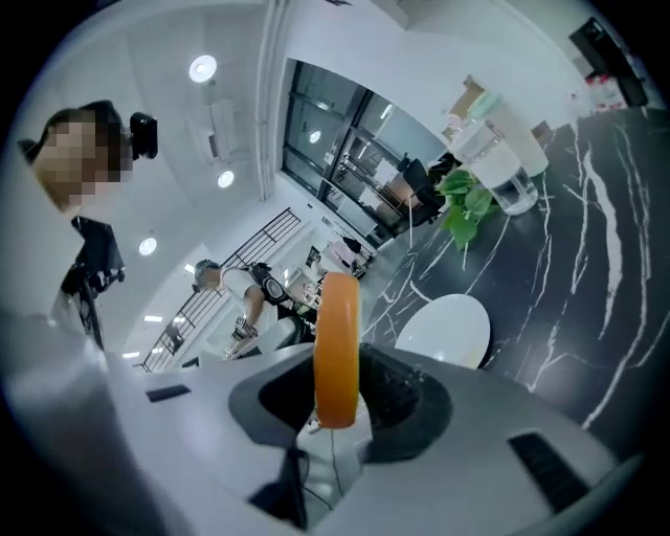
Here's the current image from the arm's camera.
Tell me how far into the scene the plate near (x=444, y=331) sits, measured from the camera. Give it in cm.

About 19.0 cm.

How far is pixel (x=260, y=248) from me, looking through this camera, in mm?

About 4769 mm.

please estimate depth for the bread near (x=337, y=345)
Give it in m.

Around 0.082 m.

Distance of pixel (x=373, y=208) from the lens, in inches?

Approximately 159.3 in.

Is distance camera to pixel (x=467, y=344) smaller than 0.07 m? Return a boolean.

false

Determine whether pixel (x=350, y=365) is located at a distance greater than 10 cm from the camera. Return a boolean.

false

